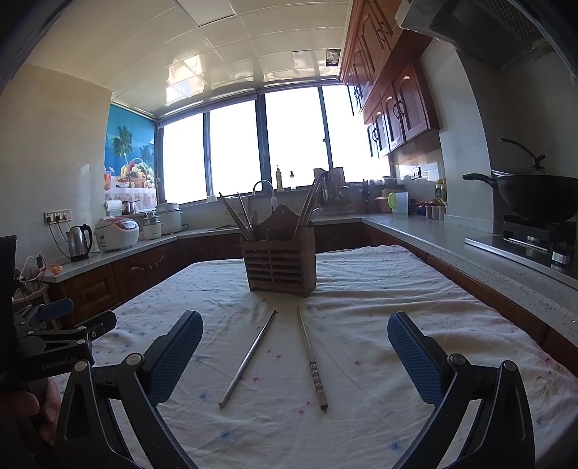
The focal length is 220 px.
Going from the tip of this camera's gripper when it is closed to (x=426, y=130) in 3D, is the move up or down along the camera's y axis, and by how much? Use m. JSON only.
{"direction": "up", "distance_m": 0.611}

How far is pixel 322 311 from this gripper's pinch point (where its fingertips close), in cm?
25.4

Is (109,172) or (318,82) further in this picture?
(318,82)

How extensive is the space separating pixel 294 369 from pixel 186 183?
2.571m

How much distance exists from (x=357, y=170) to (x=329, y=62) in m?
1.154

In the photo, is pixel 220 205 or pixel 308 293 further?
pixel 220 205

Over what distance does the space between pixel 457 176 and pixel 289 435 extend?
1.037m

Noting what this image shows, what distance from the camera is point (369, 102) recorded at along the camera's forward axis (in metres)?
1.369

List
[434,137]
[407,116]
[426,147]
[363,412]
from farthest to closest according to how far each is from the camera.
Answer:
1. [426,147]
2. [407,116]
3. [434,137]
4. [363,412]

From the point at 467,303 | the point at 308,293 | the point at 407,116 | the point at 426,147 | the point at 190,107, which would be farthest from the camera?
the point at 190,107

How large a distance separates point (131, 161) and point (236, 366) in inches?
97.62

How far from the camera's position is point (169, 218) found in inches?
73.42

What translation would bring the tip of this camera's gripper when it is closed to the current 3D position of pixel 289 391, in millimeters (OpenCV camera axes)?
(-6, 111, 65)

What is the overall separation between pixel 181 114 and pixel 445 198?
281.4 centimetres

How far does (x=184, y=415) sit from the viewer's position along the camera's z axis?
15.4 cm

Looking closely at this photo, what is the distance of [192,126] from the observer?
216.1 cm

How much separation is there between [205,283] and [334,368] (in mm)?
452

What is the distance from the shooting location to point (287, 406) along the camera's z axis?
0.174 m

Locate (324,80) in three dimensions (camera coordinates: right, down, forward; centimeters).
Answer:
(33.4, -181.2, 190.2)

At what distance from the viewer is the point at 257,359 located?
25.3 cm

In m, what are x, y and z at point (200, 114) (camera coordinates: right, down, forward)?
(-1.108, -1.582, 2.125)

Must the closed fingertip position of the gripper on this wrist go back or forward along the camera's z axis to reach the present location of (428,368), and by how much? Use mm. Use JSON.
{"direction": "back", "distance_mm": 66}

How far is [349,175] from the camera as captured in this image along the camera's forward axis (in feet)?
6.933

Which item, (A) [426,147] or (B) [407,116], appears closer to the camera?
(B) [407,116]

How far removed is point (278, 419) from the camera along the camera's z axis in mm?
158

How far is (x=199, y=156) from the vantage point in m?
2.227

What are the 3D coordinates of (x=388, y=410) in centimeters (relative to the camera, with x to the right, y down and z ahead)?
(8.6, 14.7, 14.8)
